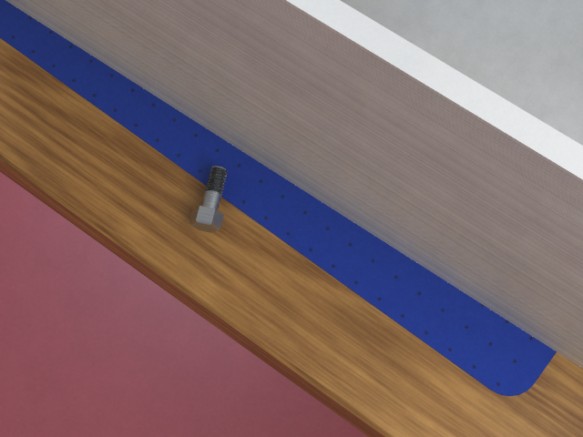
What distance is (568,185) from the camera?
1.360 feet

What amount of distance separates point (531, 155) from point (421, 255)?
15.5cm

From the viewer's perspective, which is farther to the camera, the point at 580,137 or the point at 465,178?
the point at 580,137

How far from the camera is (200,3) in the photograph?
1.555ft

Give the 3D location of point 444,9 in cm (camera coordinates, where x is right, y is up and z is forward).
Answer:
(7.3, 10.0, 61.3)

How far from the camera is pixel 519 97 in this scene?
59.7 cm

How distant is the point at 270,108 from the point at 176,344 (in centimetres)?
79.0

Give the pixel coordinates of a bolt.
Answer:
[210, 203]

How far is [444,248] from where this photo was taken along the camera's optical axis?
0.536m

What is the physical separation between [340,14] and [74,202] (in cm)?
20.7

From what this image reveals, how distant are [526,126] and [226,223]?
20.3cm

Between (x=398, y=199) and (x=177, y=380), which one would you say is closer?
(x=398, y=199)

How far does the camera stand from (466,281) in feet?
1.820

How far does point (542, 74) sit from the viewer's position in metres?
0.601

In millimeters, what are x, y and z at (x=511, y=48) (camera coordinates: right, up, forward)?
(104, 80, 605)

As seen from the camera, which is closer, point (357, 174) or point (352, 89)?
point (352, 89)

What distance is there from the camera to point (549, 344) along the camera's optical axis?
1.830 ft

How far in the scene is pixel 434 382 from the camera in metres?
0.557
